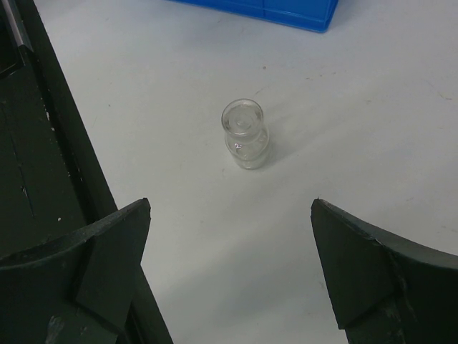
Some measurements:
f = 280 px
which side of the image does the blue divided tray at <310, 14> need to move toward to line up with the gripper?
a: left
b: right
a: left
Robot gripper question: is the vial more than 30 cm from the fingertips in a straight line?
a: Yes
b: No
b: No
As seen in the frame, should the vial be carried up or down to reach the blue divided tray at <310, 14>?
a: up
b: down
a: up
